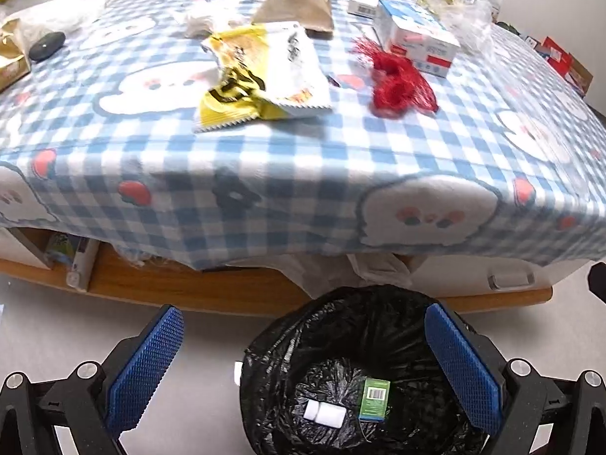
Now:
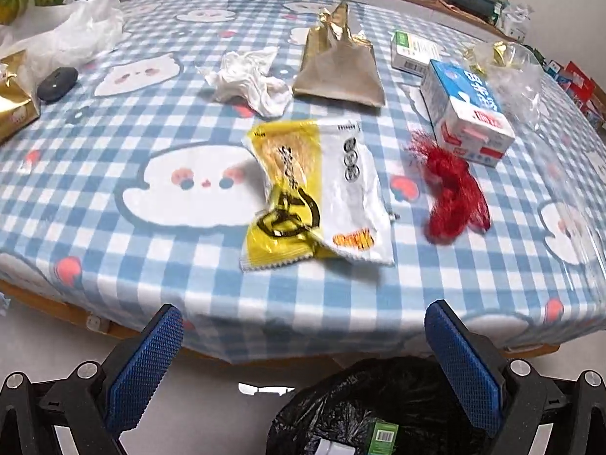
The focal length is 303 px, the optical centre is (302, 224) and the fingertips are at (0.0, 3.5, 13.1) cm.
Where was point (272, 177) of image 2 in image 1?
[225, 63]
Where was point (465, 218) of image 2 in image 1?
[407, 94]
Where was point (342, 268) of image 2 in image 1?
[288, 128]
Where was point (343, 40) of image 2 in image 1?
out of view
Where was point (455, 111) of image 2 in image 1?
[396, 24]
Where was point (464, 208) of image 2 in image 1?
[405, 85]
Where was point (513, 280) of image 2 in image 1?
[471, 154]
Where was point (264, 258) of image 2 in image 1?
[214, 118]
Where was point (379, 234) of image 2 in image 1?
[316, 89]
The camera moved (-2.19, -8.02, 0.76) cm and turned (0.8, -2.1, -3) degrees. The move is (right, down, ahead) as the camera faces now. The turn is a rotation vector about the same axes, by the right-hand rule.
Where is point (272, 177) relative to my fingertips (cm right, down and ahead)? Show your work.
Same point in image 1: (225, 63)
Lens distortion: too large to triangulate
Depth: about 16.7 cm
Right of the camera = (x - centre x) * depth / focal length = (272 - 302) * 16.7 / 303 = -1.7 cm
Down from the camera = (y - centre y) * depth / focal length = (177 - 224) * 16.7 / 303 = -2.6 cm
From the fingertips = (right, down, depth) - fingertips = (-1.7, -2.6, 16.7) - (0.0, 3.5, 13.1) = (-1.7, -6.1, 3.6) cm
Would closing now pinch that exact spot? no
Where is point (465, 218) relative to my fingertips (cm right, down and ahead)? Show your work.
Same point in image 1: (407, 94)
Lens distortion: too large to triangulate
Depth: about 17.9 cm
Right of the camera: about 10.8 cm
Down from the camera: about -0.4 cm
From the fingertips = (right, down, depth) - fingertips = (10.8, -0.4, 17.9) - (0.0, 3.5, 13.1) = (10.8, -3.9, 4.8) cm
Would closing now pinch that exact spot? no
